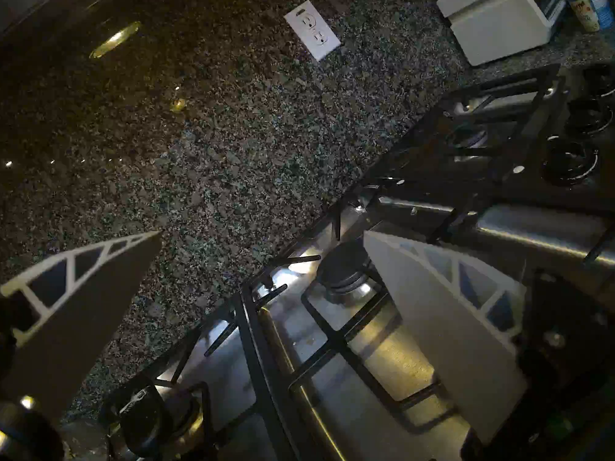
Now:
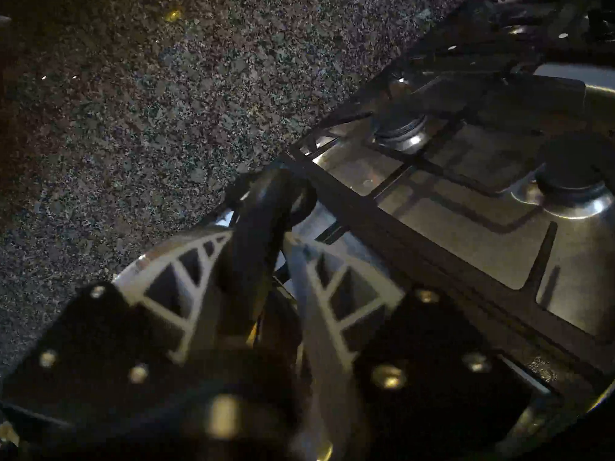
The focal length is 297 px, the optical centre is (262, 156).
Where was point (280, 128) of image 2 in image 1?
[239, 259]
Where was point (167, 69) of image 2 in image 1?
[123, 207]
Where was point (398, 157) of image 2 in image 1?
[325, 330]
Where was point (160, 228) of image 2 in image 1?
[119, 361]
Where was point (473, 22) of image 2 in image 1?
[429, 143]
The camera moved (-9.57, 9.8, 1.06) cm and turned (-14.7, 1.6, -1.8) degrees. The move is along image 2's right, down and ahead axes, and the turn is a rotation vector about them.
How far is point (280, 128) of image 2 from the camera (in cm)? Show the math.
In image 1: (239, 259)
Lens distortion: small
With the camera's turn undone = (239, 259) rotated by (14.7, -1.6, 1.8) degrees = (230, 178)
Parallax in x = 230 - 280 = -50 px
Pixels from centre = 230 - 262 = -32 px
Depth = (focal length * move right - pixels from centre * move ahead) / parallax = (297 * (-9.57) - (-32) * 1.06) / (-50) = (-2842.29 - (-33.92)) / (-50) = -2808.37 / (-50) = 56.2 cm
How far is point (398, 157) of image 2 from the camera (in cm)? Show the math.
In image 1: (325, 330)
Lens distortion: too large to triangulate
Depth by eye ~ 31.3 cm
